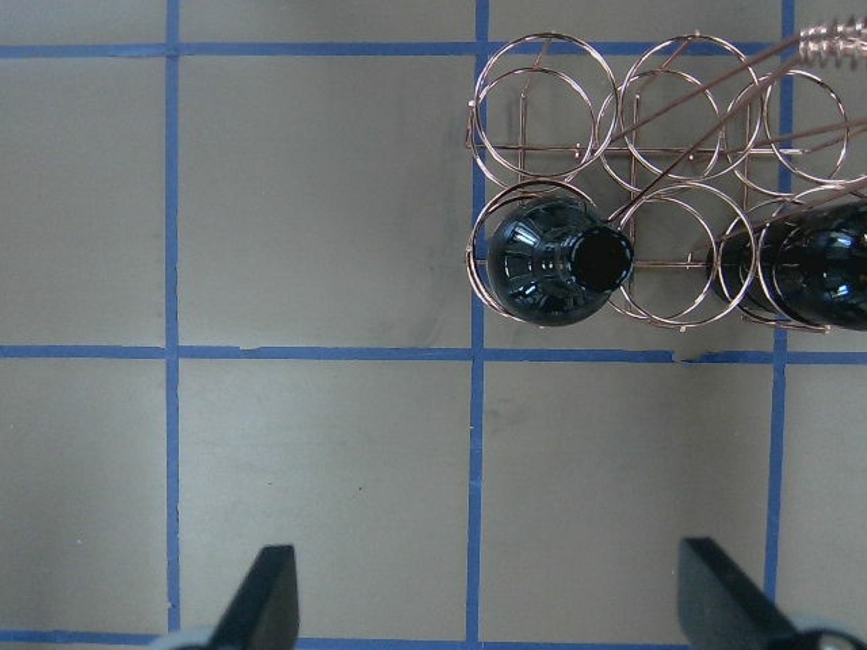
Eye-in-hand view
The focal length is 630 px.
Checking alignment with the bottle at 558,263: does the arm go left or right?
Right!
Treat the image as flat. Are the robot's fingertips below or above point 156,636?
In the image, the robot's fingertips are above point 156,636.
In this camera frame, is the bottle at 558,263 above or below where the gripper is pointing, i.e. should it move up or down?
Should be up.
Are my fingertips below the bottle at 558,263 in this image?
Yes.
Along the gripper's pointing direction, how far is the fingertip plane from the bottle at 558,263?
Around 0.102 metres forward.
